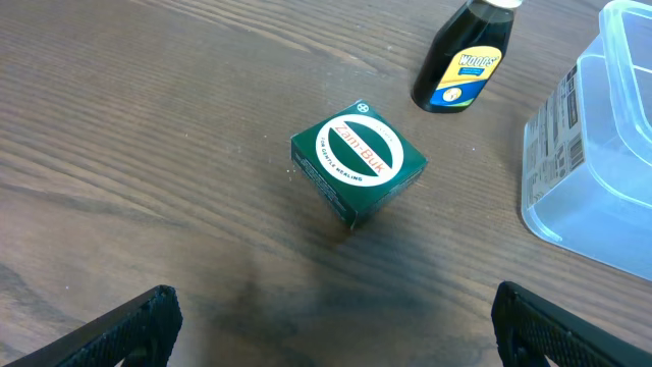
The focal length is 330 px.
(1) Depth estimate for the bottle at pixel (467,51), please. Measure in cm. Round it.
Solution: 22 cm
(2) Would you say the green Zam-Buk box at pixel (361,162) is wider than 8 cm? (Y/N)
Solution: N
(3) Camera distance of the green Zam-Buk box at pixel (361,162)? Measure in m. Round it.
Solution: 0.20 m
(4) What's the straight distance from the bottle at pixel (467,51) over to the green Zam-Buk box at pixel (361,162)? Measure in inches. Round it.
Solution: 4 in
